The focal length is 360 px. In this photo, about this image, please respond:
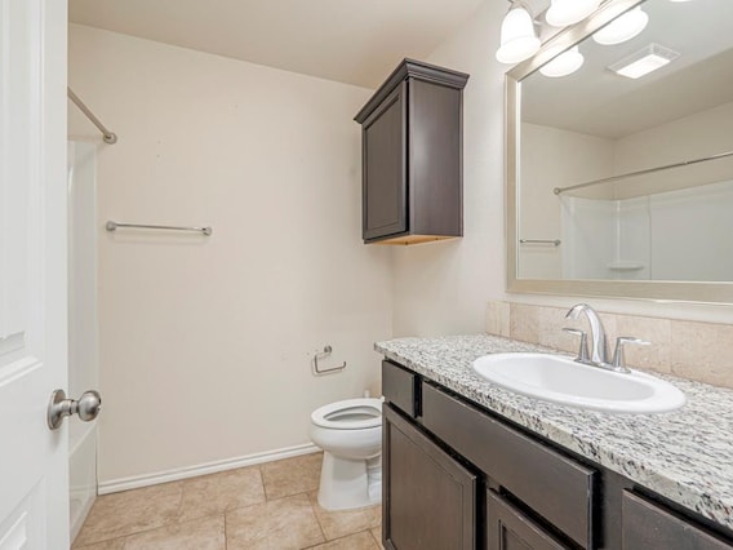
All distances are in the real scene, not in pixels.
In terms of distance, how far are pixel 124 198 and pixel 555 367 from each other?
222cm

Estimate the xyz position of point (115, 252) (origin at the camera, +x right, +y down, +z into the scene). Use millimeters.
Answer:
(-1336, -120, 1981)

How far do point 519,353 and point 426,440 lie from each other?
43cm

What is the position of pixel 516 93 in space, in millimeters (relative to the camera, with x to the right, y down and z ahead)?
(632, -758, 1468)

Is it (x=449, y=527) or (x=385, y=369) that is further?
(x=385, y=369)

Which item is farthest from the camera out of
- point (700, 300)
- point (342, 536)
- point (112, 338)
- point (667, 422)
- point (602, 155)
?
point (112, 338)

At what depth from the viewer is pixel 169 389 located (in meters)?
2.07

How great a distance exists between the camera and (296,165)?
2.32 m

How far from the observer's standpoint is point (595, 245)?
1.18 m

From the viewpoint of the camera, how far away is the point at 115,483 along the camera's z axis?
196cm

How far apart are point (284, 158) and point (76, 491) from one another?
1.98m

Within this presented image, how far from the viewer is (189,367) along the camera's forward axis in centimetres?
211

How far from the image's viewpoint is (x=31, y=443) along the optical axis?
571 millimetres

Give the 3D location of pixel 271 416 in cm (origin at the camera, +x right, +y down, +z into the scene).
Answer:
(-59, 89, 227)

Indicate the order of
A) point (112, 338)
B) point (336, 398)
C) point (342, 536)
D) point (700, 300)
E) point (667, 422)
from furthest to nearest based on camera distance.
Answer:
point (336, 398) > point (112, 338) > point (342, 536) > point (700, 300) > point (667, 422)

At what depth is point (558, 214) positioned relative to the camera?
1326 mm

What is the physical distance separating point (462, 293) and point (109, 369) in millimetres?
1910

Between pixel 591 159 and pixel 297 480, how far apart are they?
2100 mm

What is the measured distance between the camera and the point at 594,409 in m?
0.70

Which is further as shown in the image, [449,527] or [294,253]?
[294,253]

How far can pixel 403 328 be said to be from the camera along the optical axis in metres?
2.40

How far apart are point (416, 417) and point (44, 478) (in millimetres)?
881

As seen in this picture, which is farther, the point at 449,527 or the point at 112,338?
the point at 112,338
